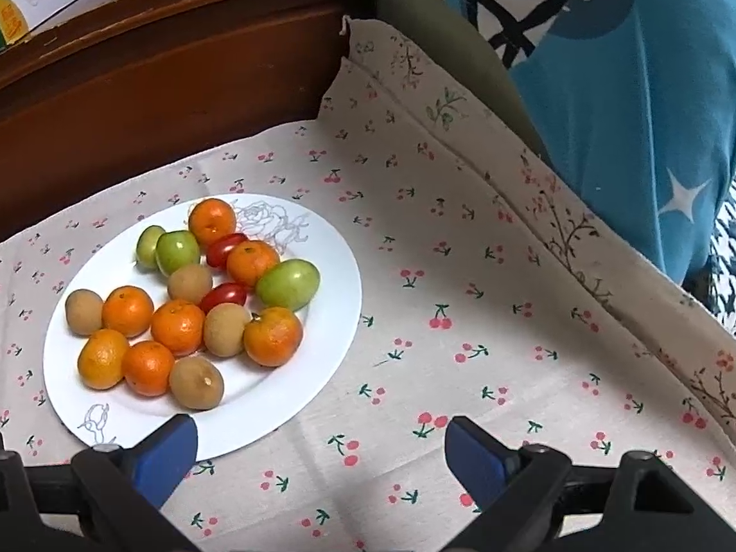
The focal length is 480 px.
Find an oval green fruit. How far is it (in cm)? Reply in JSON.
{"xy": [289, 285], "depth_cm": 26.0}
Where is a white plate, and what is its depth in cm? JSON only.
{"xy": [261, 398], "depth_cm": 23.6}
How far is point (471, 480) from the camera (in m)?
0.11
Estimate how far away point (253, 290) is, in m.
0.28
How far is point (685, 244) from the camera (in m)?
0.17
